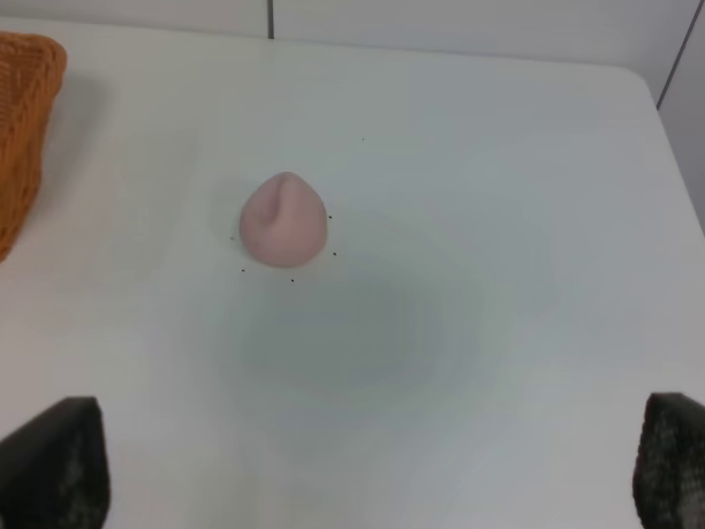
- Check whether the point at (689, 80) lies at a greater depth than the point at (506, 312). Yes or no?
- Yes.
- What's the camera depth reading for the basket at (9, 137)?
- Approx. 450 mm.
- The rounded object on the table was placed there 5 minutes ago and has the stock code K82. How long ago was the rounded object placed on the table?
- It was placed there 5 minutes ago.
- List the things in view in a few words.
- Rounded pink object, part of a woven basket, tabletop, two dark gripper fingers
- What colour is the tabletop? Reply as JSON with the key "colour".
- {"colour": "white"}
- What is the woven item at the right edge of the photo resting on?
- The woven item is at the left edge, not the right, and it is resting on the table.
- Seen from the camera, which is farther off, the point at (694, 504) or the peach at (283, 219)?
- The peach at (283, 219).
